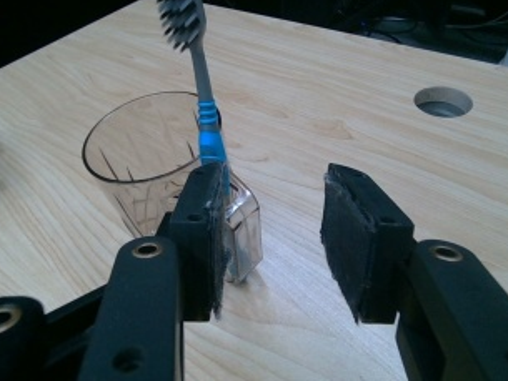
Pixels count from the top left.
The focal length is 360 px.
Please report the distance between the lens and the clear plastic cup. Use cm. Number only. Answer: 24.0
